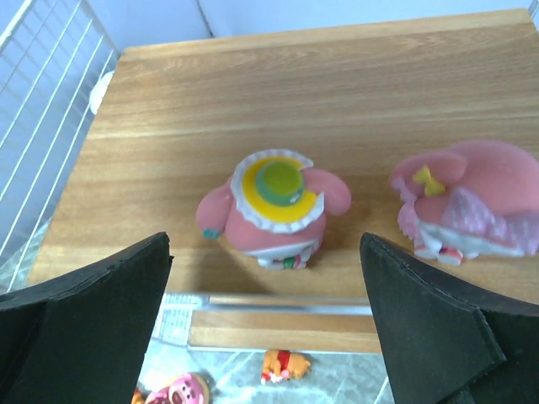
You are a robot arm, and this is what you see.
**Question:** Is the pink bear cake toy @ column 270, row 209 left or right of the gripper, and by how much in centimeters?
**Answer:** right by 0.4

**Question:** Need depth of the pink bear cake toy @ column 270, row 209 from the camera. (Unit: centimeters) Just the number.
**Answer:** 11.0

